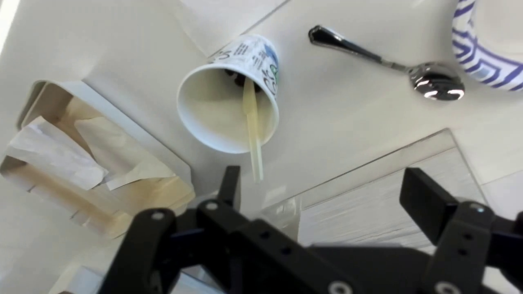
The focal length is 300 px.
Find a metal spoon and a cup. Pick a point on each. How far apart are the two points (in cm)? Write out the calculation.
Metal spoon: at (436, 82), depth ≈ 30.3 cm
Cup: at (209, 100), depth ≈ 29.0 cm
Gap in the image plane ≈ 22.8 cm
Depth gap = 30.3 - 29.0 = 1.3 cm
Straight-line distance = sqrt(gap in the image plane^2 + depth gap^2) = sqrt(22.8^2 + 1.3^2) = 22.8 cm
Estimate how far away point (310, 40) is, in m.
0.314
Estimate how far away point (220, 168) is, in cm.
45.9
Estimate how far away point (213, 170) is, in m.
0.463
